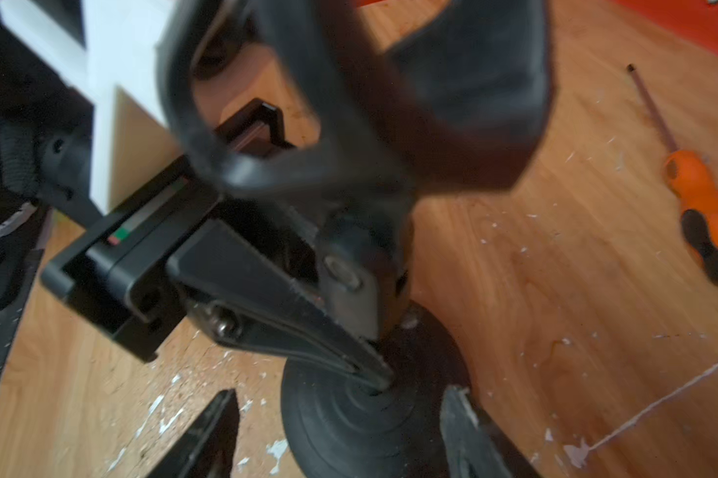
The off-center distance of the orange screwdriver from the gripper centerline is 24.0 cm right.
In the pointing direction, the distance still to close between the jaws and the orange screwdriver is 12.8 cm.
